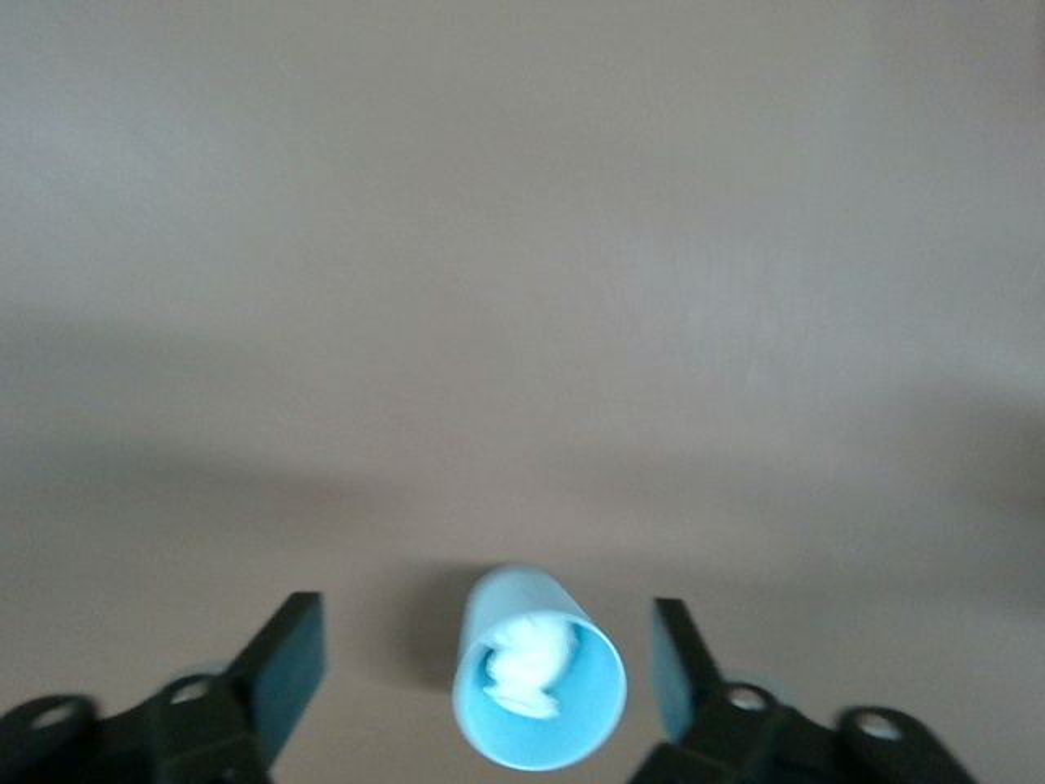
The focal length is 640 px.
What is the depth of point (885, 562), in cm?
38.8
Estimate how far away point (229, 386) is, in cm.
32.1
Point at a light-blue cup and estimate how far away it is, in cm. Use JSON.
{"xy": [590, 693], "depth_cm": 30.2}
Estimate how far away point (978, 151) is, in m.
0.36
